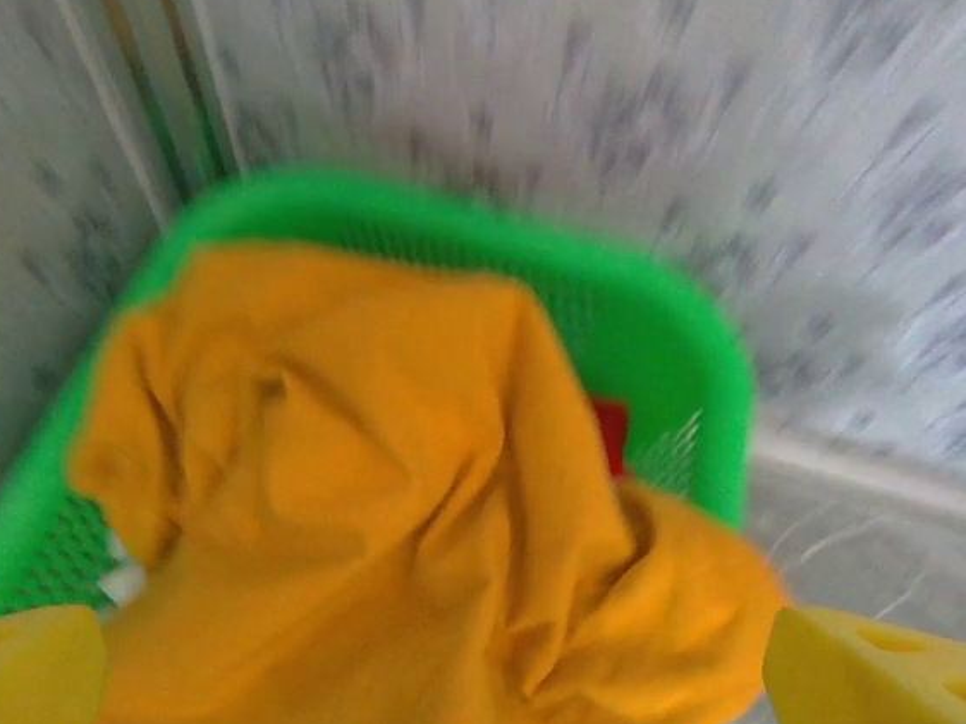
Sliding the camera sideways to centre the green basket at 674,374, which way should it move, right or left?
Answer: right
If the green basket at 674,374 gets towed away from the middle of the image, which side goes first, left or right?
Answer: right
